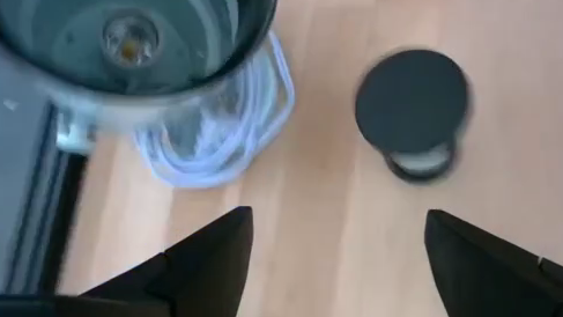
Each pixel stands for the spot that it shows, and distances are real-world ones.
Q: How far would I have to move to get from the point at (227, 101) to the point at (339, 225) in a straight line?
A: Around 11.2 centimetres, point to point.
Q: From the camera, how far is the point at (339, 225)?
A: The point at (339, 225) sits about 24.8 centimetres away.
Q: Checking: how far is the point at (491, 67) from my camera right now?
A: Roughly 22.9 centimetres.
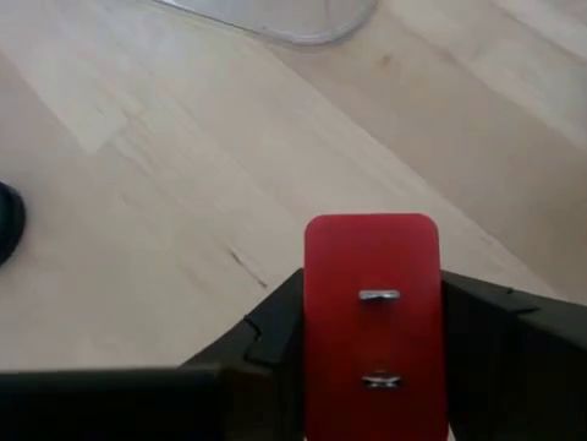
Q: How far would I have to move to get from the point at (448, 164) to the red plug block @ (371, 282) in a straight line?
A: Around 9.3 centimetres, point to point.
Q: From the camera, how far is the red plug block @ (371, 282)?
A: The red plug block @ (371, 282) sits about 7.7 centimetres away.
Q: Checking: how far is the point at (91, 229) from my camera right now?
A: Roughly 18.3 centimetres.
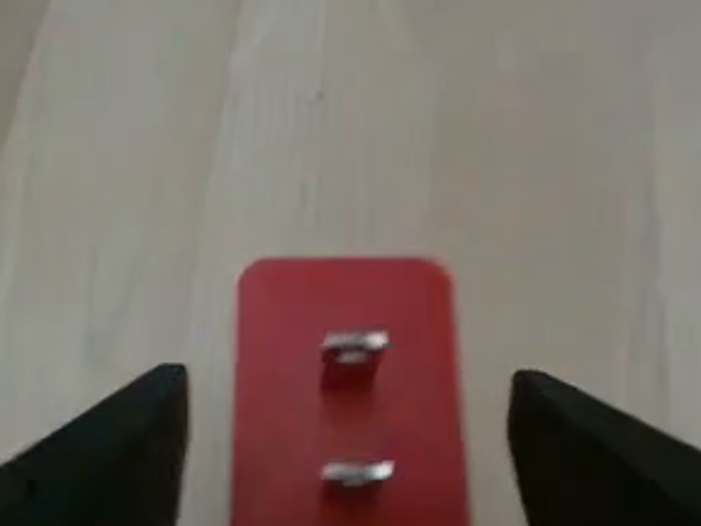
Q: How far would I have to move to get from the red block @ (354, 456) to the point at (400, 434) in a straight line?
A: Around 0.6 centimetres, point to point.
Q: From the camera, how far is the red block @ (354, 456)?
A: The red block @ (354, 456) sits about 8.7 centimetres away.
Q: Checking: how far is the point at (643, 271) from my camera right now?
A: Roughly 16.2 centimetres.
